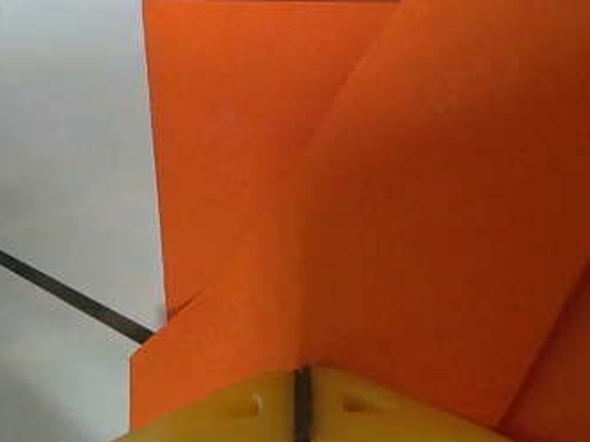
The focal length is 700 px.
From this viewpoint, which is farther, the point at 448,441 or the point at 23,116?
the point at 23,116

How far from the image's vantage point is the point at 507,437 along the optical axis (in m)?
0.078

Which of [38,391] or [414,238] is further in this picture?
[38,391]

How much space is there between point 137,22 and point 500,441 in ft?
0.250

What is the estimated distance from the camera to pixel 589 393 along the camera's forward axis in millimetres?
70

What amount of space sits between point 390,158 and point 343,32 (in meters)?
0.015

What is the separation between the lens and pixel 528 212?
0.226 ft

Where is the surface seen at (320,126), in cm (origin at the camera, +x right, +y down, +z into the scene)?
(0.3, -1.1, 8.2)

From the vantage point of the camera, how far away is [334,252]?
0.285ft

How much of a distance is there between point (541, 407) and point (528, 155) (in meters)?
0.027

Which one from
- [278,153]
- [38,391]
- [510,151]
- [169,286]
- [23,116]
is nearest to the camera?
[510,151]

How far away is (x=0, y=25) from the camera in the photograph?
138mm

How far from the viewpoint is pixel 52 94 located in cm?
13.0

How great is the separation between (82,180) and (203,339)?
41mm

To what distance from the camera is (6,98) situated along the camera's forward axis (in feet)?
0.473

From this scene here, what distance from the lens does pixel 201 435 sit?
7.5 centimetres

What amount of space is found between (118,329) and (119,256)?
1.5 centimetres

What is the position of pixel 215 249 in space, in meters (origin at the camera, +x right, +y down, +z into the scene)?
(-0.012, 0.004, 0.104)

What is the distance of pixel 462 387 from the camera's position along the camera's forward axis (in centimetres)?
7.9

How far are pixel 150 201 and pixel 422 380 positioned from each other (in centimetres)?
5.4

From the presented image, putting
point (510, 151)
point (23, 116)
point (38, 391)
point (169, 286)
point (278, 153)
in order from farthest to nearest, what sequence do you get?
point (38, 391), point (23, 116), point (169, 286), point (278, 153), point (510, 151)

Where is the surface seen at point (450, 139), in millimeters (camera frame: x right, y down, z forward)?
(16, -9, 72)

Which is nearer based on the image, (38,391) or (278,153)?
(278,153)
